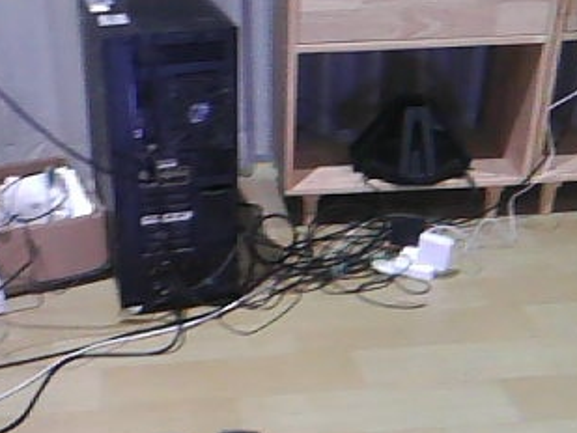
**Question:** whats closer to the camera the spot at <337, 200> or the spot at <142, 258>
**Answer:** spot at <142, 258>

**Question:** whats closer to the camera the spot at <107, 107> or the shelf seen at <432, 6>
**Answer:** spot at <107, 107>

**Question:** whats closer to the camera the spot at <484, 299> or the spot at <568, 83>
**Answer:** spot at <484, 299>

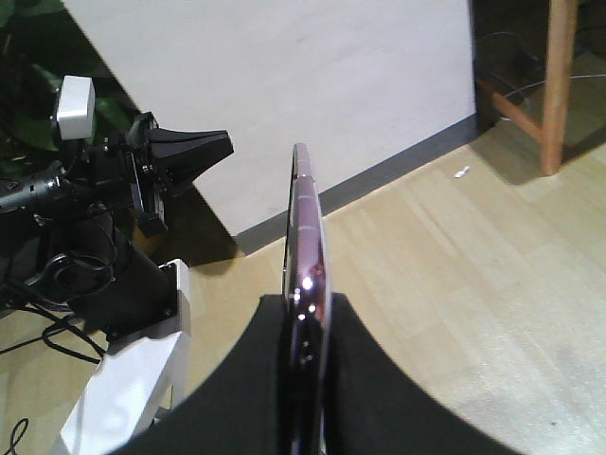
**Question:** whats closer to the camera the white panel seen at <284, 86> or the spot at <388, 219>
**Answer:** white panel seen at <284, 86>

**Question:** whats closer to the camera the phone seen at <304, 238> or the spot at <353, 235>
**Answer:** phone seen at <304, 238>

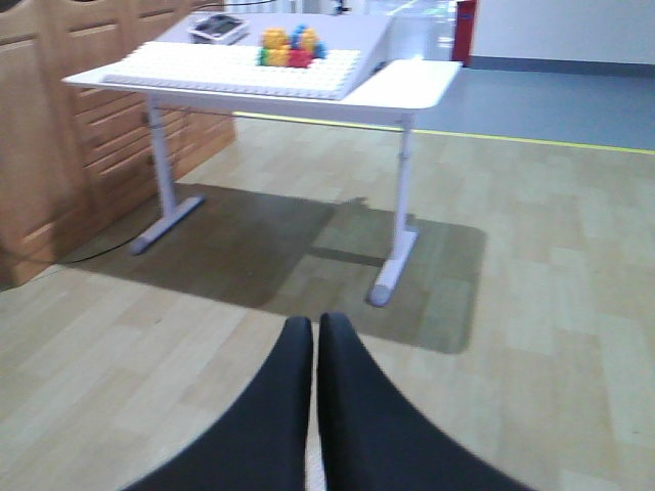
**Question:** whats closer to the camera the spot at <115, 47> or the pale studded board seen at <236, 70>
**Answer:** pale studded board seen at <236, 70>

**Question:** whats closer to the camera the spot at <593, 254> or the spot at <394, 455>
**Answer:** spot at <394, 455>

